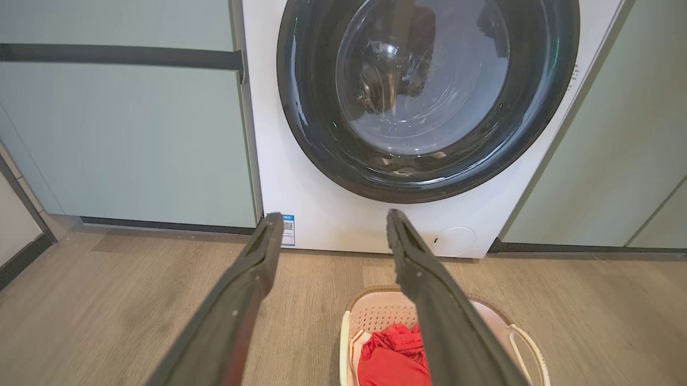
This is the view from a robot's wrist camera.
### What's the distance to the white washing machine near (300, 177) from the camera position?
566 mm

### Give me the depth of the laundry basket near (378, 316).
513 mm

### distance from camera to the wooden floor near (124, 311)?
555 mm

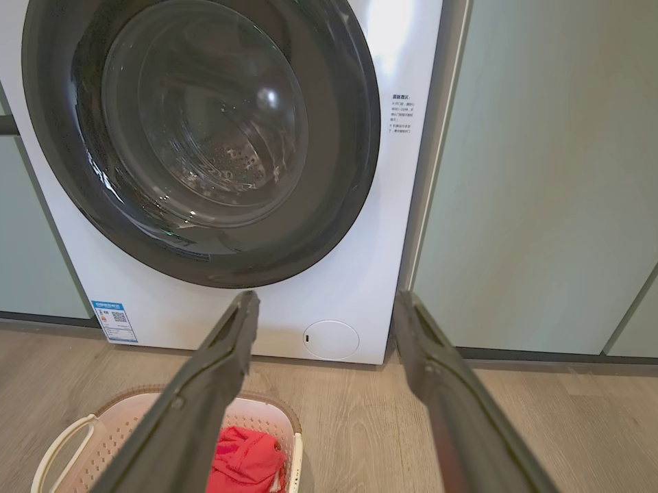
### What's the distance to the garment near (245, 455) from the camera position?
469 mm

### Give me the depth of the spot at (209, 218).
554 mm

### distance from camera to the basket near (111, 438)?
455 mm

